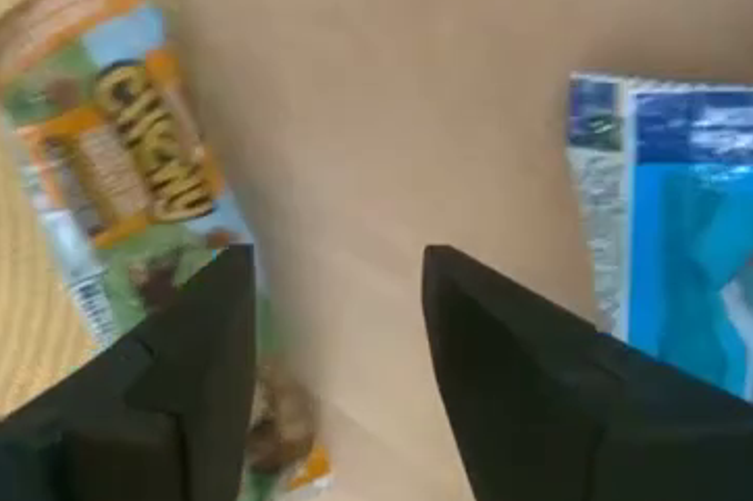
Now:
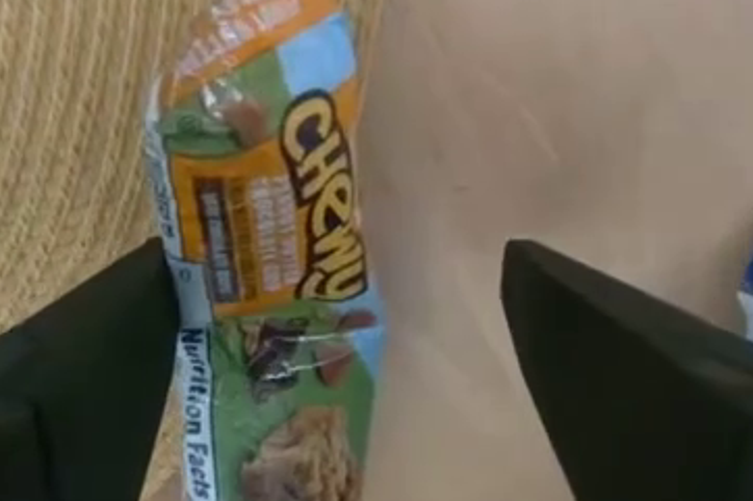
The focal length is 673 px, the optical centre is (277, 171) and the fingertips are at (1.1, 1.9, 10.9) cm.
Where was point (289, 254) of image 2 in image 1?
[131, 186]
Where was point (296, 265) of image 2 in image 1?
[140, 194]
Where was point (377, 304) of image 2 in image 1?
[239, 220]
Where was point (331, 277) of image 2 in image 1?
[176, 200]
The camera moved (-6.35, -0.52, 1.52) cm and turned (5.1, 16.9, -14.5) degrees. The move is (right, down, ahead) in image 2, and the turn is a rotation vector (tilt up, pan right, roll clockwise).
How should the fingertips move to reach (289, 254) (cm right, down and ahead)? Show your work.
Same point in image 1: (131, 186)
Lens distortion: small
With the camera's turn undone = (131, 186) rotated by (-5.1, -16.9, 14.5) degrees = (-104, 182)
Shift in x = -104 - 289 = -393 px
Pixels from centre = -104 - 277 = -381 px
Depth = (focal length × move right - pixels from centre × move ahead) / shift = (673 × (-6.35) - (-381) × 1.52) / (-393) = (-4273.55 - (-579.12)) / (-393) = -3694.43 / (-393) = 9.4 cm
Right of the camera = (x - centre x) × depth / focal length = (289 - 277) × 9.4 / 673 = 0.2 cm
Down from the camera = (y - centre y) × depth / focal length = (254 - 171) × 9.4 / 673 = 1.2 cm
Offset = (right, down, depth) - fingertips = (0.2, 1.2, 9.4) - (1.1, 1.9, 10.9) = (-0.9, -0.7, -1.5) cm
Would closing now pinch that exact spot? maybe
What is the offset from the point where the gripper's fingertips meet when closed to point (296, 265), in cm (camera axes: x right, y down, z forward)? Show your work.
Same point in image 1: (140, 194)
Lens distortion: small
With the camera's turn undone = (140, 194) rotated by (-5.1, -16.9, 14.5) degrees = (-96, 194)
Shift in x = -96 - 296 = -392 px
Pixels from centre = -96 - 277 = -373 px
Depth = (focal length × move right - pixels from centre × move ahead) / shift = (673 × (-6.35) - (-373) × 1.52) / (-392) = (-4273.55 - (-566.96)) / (-392) = -3706.59 / (-392) = 9.5 cm
Right of the camera = (x - centre x) × depth / focal length = (296 - 277) × 9.5 / 673 = 0.3 cm
Down from the camera = (y - centre y) × depth / focal length = (265 - 171) × 9.5 / 673 = 1.3 cm
Offset = (right, down, depth) - fingertips = (0.3, 1.3, 9.5) - (1.1, 1.9, 10.9) = (-0.8, -0.6, -1.4) cm
Would closing now pinch that exact spot? maybe
